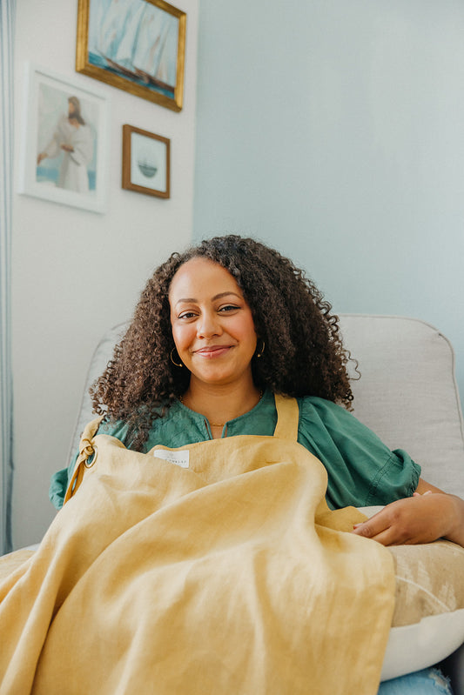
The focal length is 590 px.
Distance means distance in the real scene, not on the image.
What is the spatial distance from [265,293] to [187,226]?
1.09 metres

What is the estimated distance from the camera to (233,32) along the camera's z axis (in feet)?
6.66

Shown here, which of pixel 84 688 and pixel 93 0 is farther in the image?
pixel 93 0

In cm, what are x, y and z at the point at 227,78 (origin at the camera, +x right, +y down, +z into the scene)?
(-2, -93, 206)

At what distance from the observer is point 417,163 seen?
5.17 ft

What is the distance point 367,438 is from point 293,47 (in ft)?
4.32

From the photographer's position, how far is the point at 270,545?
73 cm

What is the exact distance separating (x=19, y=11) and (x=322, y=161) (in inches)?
37.4

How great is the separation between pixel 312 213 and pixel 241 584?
4.41 feet

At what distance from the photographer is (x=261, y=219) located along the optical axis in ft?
6.33

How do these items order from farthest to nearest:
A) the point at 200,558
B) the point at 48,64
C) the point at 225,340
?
the point at 48,64 → the point at 225,340 → the point at 200,558

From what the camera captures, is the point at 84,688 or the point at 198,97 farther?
the point at 198,97

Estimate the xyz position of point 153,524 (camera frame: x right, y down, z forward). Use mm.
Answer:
(-98, 222, 745)

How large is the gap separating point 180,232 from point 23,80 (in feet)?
2.35

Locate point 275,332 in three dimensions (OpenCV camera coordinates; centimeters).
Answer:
(9, -3, 119)

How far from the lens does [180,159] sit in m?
2.16

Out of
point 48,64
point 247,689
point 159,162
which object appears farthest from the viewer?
point 159,162

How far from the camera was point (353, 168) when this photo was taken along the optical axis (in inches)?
66.9

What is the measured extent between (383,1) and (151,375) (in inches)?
48.5

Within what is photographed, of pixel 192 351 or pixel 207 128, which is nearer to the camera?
pixel 192 351

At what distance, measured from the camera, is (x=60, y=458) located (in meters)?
1.81

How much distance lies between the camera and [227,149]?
81.2 inches

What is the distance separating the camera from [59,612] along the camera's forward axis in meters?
0.68
